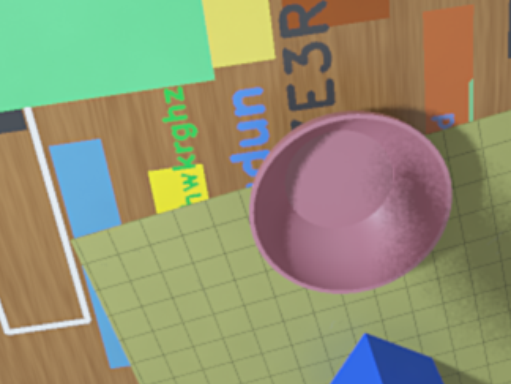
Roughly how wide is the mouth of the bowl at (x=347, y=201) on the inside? Roughly 0.081 m
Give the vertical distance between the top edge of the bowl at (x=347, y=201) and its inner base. Roughly 0.026 m
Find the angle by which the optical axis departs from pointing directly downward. Roughly 28 degrees
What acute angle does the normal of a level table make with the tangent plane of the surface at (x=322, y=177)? Roughly 90 degrees
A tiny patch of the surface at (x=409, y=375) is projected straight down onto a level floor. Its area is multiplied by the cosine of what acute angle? Roughly 90 degrees
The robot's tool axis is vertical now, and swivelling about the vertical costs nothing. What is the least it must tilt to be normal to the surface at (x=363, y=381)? Roughly 90 degrees
